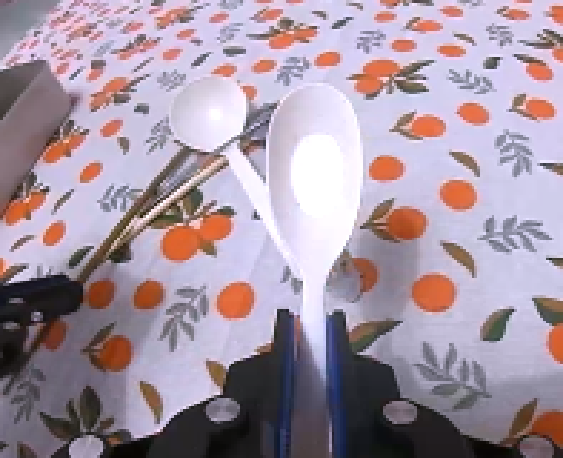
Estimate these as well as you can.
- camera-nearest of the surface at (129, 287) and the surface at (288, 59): The surface at (129, 287)
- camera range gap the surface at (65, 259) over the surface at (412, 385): 3.6 inches
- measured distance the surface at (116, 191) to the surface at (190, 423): 9.8 inches
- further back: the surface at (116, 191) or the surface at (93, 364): The surface at (116, 191)
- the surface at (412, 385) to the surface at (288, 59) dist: 10.5 inches
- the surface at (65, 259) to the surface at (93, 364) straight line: 3.3 inches
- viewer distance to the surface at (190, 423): 3.0 inches
